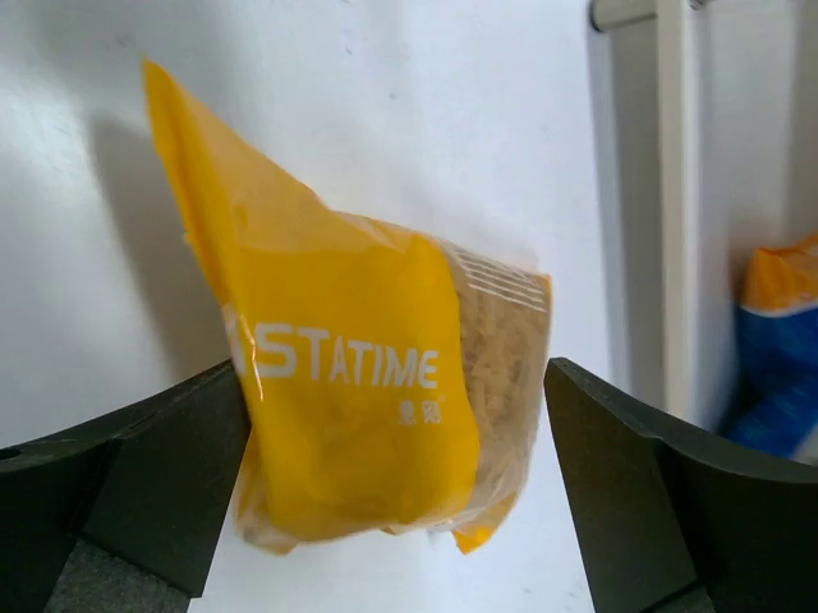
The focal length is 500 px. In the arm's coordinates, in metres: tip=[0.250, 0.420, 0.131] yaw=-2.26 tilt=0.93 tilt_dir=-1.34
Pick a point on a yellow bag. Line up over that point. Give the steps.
Yellow bag: pixel (387, 348)
Where the gripper would land: (362, 351)
Offset right in the image ~ 0.013 m
Offset up in the image ~ -0.002 m
Image right, in the arm's axes = (cos(yaw), sin(yaw)) = (cos(-2.26), sin(-2.26)) = (-0.636, -0.772)
Image up, in the arm's axes = (-sin(yaw), cos(yaw)) = (0.772, -0.636)
Move = offset right * image right + offset up * image up = 0.013 * (-0.636, -0.772) + (-0.002) * (0.772, -0.636) = (-0.010, -0.009) m
New position = tip + move = (0.250, 0.420) + (-0.010, -0.009) = (0.240, 0.411) m
Distance to move = sqrt((-0.010)**2 + (-0.009)**2) = 0.013 m
Lined up before moving (within 0.02 m)? 0.013 < 0.02, so yes
